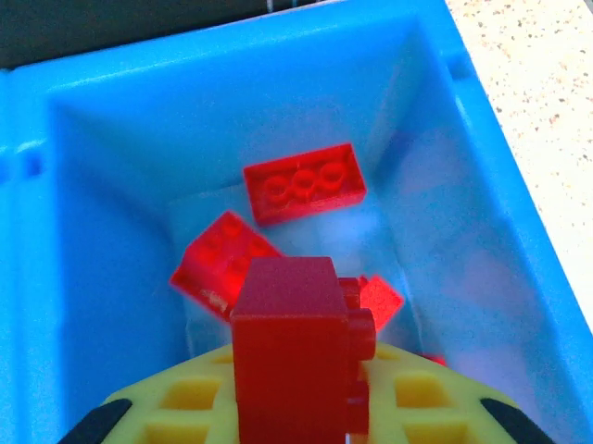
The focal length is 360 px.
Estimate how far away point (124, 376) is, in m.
0.12
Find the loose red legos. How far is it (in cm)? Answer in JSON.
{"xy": [305, 183], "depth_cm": 20.4}
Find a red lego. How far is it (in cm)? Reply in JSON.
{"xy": [292, 352], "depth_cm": 5.5}
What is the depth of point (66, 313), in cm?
10.2
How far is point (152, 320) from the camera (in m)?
0.16
